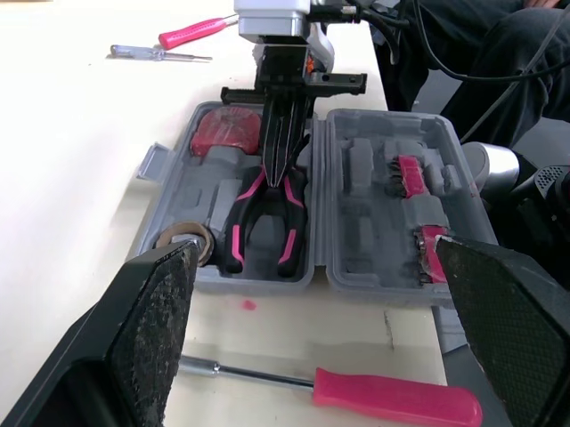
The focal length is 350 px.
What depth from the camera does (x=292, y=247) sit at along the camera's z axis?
23.2 centimetres

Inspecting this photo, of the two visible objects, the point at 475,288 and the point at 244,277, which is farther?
the point at 244,277

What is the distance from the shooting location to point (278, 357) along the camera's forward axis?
20.5cm

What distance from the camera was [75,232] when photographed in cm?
26.1

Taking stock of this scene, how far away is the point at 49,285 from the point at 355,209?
0.221 m

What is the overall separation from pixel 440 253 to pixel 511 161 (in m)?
0.379

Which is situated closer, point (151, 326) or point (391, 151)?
point (151, 326)

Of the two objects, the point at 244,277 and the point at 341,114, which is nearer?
the point at 244,277

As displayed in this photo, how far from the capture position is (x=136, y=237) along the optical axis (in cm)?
25.8

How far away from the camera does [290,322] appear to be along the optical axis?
0.219 m

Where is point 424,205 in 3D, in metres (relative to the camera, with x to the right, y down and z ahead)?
(0.101, -0.005, 0.260)

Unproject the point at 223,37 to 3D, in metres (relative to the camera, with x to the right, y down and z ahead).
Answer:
(-0.088, -0.242, 0.483)

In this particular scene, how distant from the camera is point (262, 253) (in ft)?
0.793

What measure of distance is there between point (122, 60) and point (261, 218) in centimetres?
32.4

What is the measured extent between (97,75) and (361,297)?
0.399 metres

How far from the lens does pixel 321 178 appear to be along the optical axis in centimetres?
27.8

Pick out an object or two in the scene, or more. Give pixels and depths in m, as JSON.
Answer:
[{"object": "red block", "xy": [222, 132], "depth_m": 0.313}]

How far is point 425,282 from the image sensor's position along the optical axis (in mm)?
223
